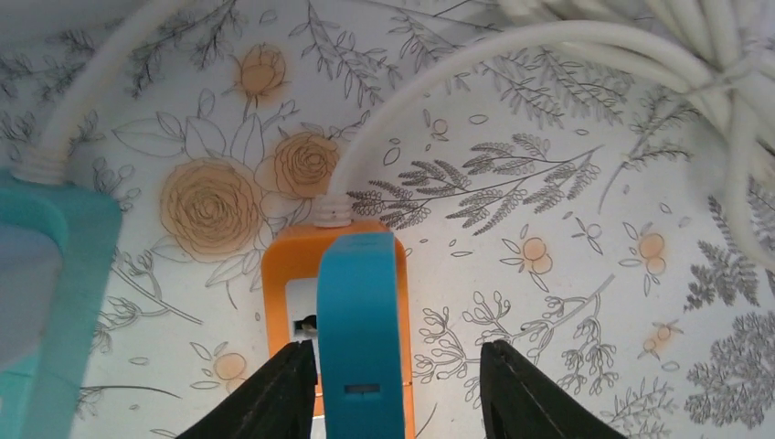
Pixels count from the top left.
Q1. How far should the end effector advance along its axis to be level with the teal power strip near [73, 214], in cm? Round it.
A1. The fingertips would come level with the teal power strip near [73, 214] after a forward move of 4 cm.

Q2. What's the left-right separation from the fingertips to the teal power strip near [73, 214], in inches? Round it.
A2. The TCP must translate sideways to align with the teal power strip near [73, 214], by 4 in left.

